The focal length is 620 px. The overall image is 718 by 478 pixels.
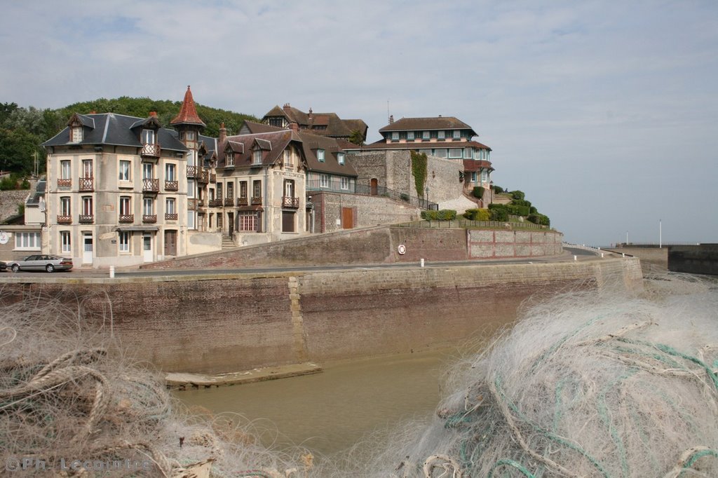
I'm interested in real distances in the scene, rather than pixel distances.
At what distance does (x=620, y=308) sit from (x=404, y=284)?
2117 cm

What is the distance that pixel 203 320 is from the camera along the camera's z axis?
2427cm

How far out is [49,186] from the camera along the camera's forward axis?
3391 centimetres

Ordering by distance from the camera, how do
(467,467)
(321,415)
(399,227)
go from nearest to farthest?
(467,467), (321,415), (399,227)

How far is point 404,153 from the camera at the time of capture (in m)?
54.9

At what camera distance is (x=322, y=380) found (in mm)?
23250

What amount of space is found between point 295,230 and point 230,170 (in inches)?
251

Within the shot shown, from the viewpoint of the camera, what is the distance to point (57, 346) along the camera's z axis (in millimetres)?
7660

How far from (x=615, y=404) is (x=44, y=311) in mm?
7682

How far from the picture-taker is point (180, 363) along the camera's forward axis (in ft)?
76.6

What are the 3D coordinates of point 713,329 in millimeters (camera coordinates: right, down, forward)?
(5089, 1294, 8875)

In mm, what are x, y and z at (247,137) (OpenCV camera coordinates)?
(-8281, -7602, 46062)

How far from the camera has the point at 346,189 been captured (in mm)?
52500

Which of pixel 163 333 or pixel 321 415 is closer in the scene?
pixel 321 415

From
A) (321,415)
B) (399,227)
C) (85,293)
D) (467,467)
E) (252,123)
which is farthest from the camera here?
(252,123)

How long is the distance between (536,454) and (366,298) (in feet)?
72.7

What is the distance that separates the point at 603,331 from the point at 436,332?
889 inches

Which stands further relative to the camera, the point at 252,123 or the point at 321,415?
the point at 252,123

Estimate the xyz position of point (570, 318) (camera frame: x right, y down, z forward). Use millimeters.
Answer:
(2984, 1123, 8727)

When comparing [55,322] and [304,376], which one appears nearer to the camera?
[55,322]

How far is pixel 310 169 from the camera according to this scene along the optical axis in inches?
1891

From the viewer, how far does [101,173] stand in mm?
33188

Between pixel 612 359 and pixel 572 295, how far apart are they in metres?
4.22
